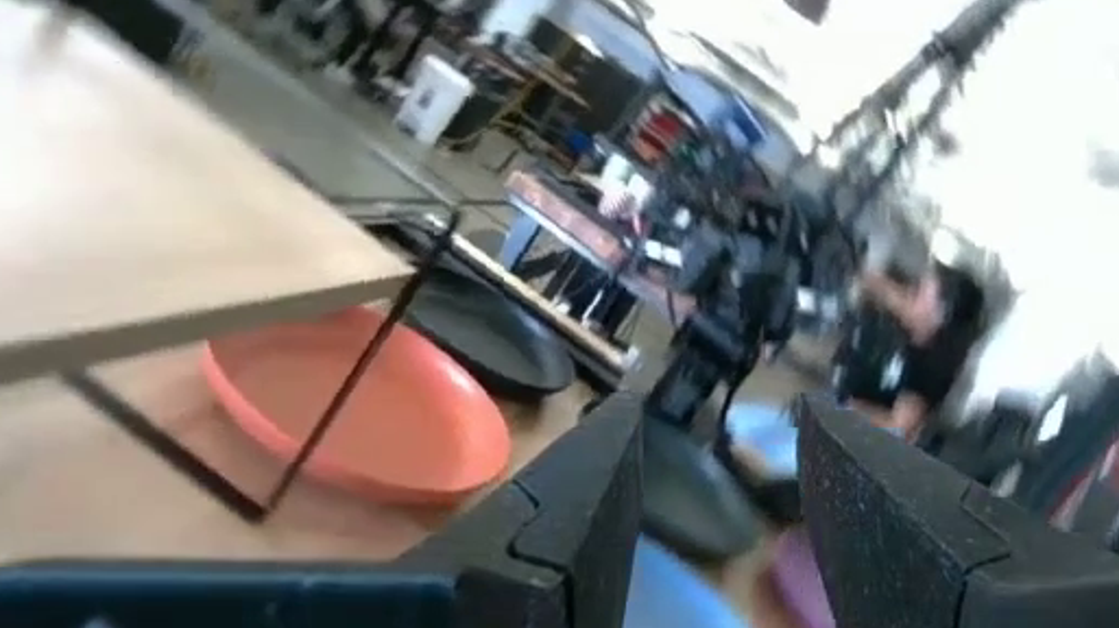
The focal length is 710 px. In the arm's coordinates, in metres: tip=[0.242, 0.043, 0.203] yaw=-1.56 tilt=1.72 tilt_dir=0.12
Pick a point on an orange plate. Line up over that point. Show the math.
Orange plate: at (415, 448)
Going straight down, the gripper lands: below the image
Gap right in the image ≈ -0.061 m
Gap up in the image ≈ 0.326 m
Image right, in the arm's axes = (cos(yaw), sin(yaw)) = (cos(-1.56), sin(-1.56)) = (0.011, -1.000)
Image up, in the arm's axes = (-sin(yaw), cos(yaw)) = (1.000, 0.011)
Move = gap right × image right + gap up × image up = -0.061 × (0.011, -1.000) + 0.326 × (1.000, 0.011) = (0.325, 0.065) m
Target = tip + move = (0.242, 0.043) + (0.325, 0.065) = (0.567, 0.108) m
Length of the move = √(0.325² + 0.065²) = 0.331 m
Already lined up (within 0.02 m)? 0.331 ≥ 0.02, so no
